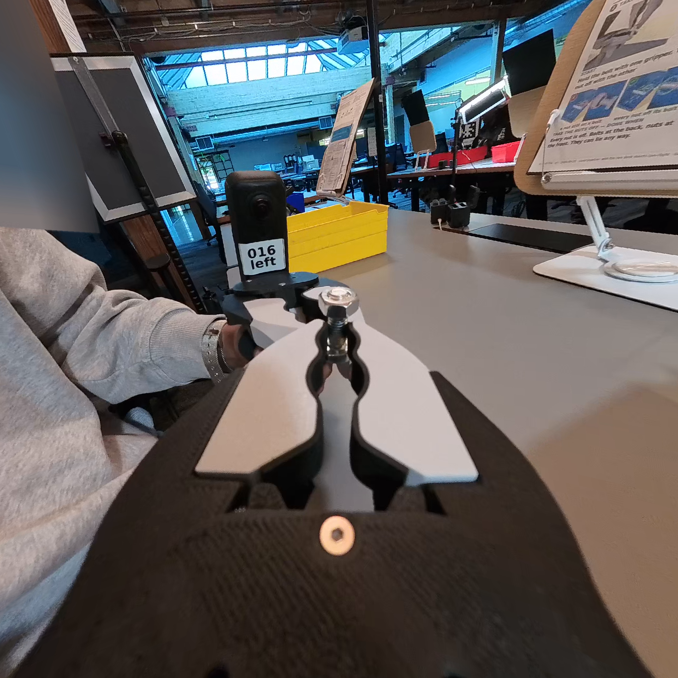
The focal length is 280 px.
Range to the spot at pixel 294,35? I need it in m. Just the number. 4.849
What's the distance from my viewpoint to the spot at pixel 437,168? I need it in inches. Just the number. 99.1
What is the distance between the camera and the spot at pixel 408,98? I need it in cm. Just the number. 239.4
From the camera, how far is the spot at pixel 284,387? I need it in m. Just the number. 0.088
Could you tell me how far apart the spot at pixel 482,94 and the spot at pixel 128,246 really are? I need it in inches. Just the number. 89.6
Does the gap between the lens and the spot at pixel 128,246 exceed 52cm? yes
